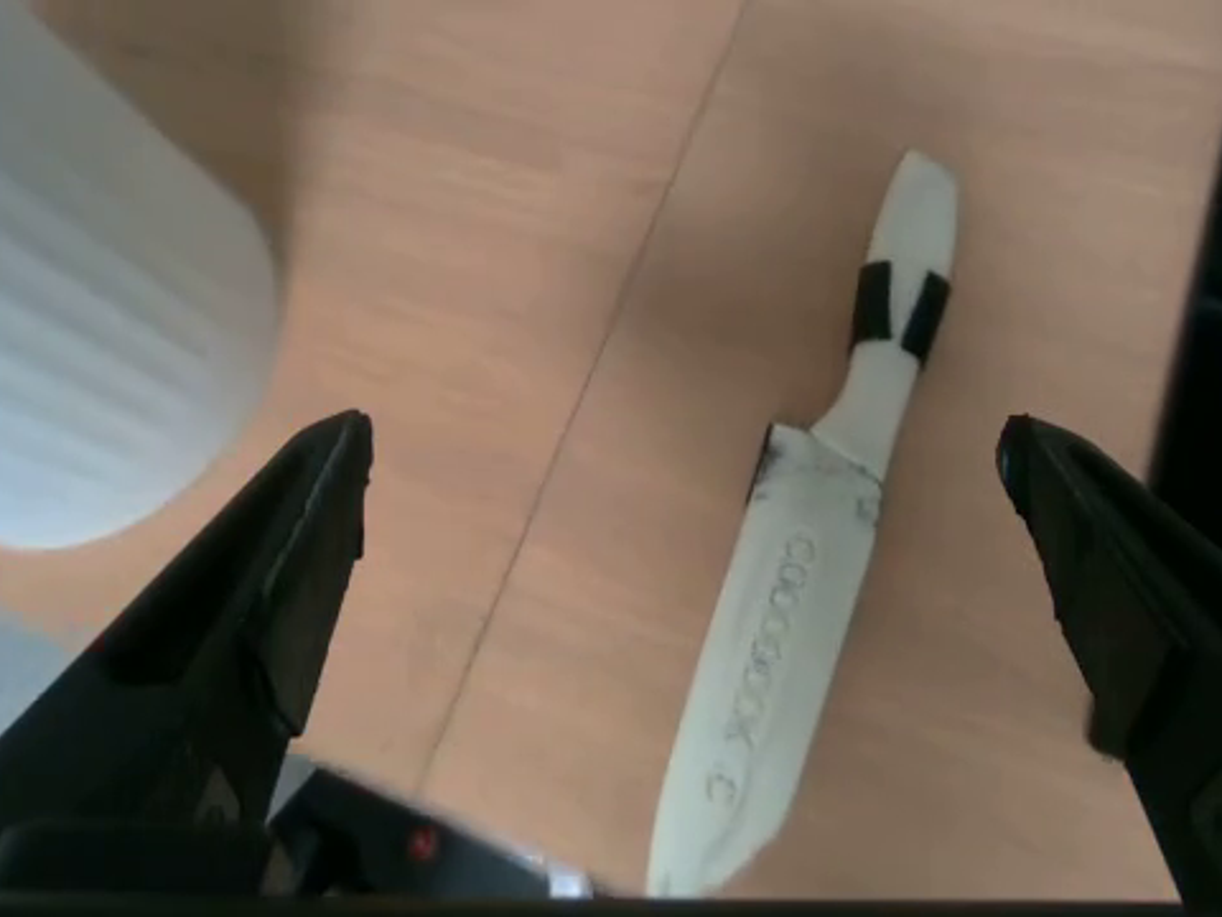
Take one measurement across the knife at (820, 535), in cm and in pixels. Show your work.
Real size ≈ 4.0 cm
Opposite edges: (747, 513), (871, 551)
Size in the image = √((871 - 747)² + (551 - 513)²) = 130 px
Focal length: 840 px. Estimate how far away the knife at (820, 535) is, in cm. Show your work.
Distance = focal length × real size / size in the image = 840 × 4.0 / 130 = 25.8 cm
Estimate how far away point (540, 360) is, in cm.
30.1
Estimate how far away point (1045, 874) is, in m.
0.24
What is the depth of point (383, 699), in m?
0.28
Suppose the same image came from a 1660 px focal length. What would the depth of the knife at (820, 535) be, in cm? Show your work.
Distance = focal length × real size / size in the image = 1660 × 4.0 / 130 = 51.1 cm
